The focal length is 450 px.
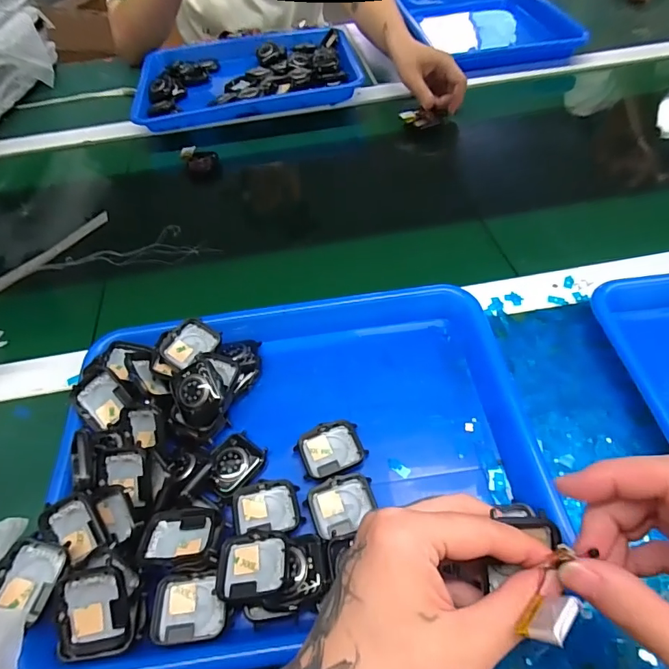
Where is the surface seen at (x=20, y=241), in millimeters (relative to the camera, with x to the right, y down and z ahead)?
(-544, -162, 776)

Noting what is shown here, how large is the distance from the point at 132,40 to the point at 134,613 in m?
0.856

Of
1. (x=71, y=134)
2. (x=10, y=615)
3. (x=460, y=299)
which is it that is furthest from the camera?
(x=71, y=134)

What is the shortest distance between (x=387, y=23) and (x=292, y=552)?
69.3 cm

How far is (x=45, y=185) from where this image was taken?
0.755 metres

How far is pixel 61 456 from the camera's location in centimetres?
31.4

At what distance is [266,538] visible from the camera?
0.929 ft

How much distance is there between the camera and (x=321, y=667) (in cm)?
18.2

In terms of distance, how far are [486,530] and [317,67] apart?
66.0 centimetres

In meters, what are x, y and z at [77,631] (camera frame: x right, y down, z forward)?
(-0.146, 0.169, 0.255)

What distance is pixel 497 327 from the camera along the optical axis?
0.393m

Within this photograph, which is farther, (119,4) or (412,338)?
(119,4)

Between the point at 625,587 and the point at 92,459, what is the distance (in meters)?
0.301

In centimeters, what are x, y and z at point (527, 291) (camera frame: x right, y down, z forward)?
(17.9, -3.9, 41.6)

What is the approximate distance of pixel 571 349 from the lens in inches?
15.00

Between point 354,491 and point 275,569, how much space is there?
0.072 meters

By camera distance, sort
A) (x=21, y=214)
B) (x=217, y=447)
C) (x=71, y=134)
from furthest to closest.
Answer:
(x=21, y=214), (x=71, y=134), (x=217, y=447)

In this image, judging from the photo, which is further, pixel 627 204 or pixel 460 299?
pixel 627 204

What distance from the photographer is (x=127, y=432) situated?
326mm

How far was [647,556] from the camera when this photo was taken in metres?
0.212

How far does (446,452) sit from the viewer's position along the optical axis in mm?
329

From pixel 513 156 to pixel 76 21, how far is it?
1.791 meters

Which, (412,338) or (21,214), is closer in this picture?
(412,338)
